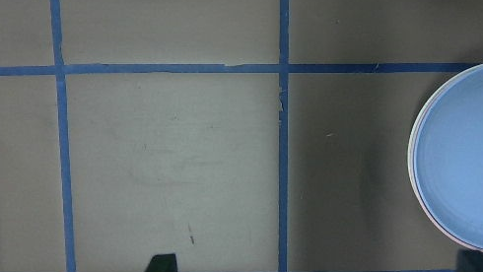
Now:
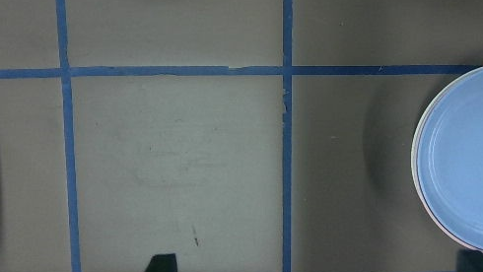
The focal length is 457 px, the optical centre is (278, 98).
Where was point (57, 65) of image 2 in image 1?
[51, 62]
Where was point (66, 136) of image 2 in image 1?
[61, 134]
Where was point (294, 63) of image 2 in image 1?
[290, 61]
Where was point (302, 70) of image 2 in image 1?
[298, 68]
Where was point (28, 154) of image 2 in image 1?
[22, 152]
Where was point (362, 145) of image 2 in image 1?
[358, 143]
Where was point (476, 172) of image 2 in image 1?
[473, 171]
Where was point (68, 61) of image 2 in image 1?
[62, 58]
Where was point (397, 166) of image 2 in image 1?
[394, 164]
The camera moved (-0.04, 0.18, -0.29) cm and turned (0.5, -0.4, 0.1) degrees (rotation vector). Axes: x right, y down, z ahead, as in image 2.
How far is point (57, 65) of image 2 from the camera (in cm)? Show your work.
Match in image 1: (51, 62)
Lens distortion: small
With the camera's turn undone = (51, 62) rotated by (-0.5, 0.4, -0.1) degrees = (55, 67)
Disparity in x = 55 - 57 = -2 px, too small to triangulate
Estimated depth ≈ 49.6 cm
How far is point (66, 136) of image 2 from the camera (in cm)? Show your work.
Match in image 1: (61, 134)
Lens distortion: small
With the camera's turn undone = (61, 134) rotated by (-0.5, 0.4, -0.1) degrees = (65, 138)
Disparity in y = 138 - 136 = 2 px, too small to triangulate
Estimated depth ≈ 50.5 cm
